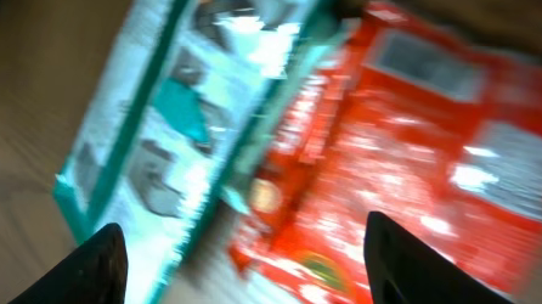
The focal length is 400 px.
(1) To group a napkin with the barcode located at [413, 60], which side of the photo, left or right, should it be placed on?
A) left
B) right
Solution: B) right
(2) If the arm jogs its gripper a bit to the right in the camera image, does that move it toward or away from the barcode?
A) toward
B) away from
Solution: A) toward
